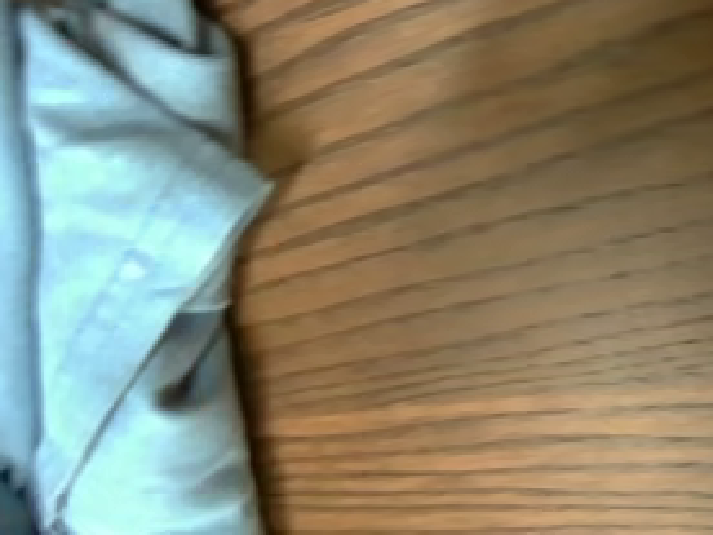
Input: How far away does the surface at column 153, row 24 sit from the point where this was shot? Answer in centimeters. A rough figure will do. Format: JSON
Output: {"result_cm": 18}
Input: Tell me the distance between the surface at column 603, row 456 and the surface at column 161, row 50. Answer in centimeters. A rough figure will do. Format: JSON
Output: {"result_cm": 14}
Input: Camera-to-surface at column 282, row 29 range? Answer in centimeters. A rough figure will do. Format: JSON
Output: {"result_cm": 18}
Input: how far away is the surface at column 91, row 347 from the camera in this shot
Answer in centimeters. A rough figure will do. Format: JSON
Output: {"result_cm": 19}
